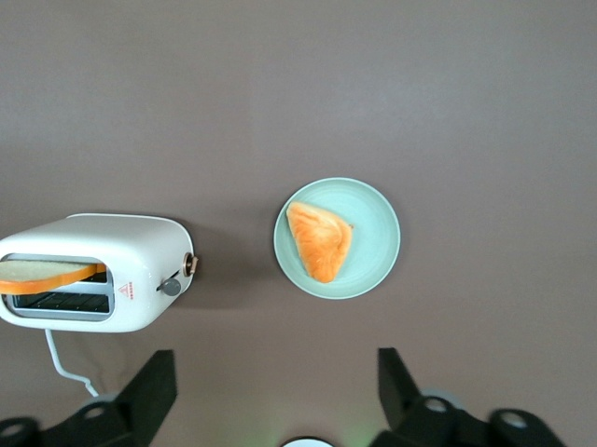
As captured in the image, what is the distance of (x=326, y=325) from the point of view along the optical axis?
2.062ft

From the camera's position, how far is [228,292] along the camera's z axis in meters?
0.625

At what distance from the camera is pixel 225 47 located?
546 mm

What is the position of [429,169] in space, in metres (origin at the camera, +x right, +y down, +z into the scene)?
(0.201, -0.086, 0.569)

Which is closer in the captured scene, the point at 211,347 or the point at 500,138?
the point at 500,138

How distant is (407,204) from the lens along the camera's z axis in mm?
581

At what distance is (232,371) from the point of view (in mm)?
654

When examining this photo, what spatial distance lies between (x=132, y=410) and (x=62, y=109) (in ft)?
2.058

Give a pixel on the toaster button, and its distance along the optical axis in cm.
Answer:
[171, 286], 47.6 cm

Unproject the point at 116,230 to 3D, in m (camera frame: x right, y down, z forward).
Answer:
(-0.264, 0.009, 0.506)

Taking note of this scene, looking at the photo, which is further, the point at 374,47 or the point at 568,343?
the point at 568,343

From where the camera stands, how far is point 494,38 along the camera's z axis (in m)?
0.528

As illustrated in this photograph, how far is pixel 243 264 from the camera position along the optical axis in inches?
24.14

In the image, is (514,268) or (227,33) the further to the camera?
(514,268)

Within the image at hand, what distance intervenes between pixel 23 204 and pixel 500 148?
79.3 cm

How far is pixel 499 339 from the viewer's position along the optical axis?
2.034 feet

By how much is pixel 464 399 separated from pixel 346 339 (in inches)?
9.65

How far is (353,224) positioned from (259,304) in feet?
0.698
